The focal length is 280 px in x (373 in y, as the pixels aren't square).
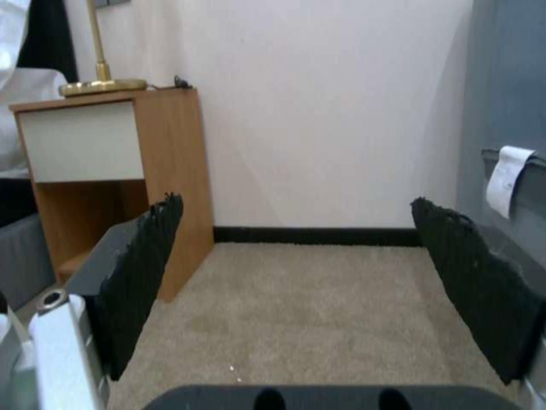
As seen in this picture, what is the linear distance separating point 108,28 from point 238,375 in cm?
101.1

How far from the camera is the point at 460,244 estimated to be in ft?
0.304

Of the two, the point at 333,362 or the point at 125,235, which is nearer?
the point at 125,235

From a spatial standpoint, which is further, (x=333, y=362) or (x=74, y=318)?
(x=333, y=362)

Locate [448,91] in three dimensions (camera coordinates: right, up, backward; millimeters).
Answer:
(506, 245, -792)

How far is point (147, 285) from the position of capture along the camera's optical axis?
0.093 metres

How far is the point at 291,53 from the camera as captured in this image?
873 mm

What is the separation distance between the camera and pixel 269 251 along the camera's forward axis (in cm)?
97.7

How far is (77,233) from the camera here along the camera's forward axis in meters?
0.908

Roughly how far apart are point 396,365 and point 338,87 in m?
0.605

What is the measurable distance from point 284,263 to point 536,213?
61.7 centimetres

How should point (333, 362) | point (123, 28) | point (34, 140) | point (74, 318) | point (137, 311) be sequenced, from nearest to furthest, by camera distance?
point (74, 318), point (137, 311), point (333, 362), point (34, 140), point (123, 28)

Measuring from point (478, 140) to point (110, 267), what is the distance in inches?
33.23

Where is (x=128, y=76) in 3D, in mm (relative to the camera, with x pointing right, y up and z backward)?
(-538, 358, -1021)

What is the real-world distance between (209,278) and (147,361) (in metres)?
0.283

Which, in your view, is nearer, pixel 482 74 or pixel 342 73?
pixel 482 74

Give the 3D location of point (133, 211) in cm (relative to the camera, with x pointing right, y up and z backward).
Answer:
(-55.7, -2.0, -109.8)

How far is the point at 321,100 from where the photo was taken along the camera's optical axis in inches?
34.73

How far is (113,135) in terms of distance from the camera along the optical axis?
693mm

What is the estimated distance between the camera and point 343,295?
2.448 feet

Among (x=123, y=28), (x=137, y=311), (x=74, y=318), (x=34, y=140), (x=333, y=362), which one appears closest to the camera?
(x=74, y=318)

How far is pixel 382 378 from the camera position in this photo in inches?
21.03

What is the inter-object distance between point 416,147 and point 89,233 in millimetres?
1096
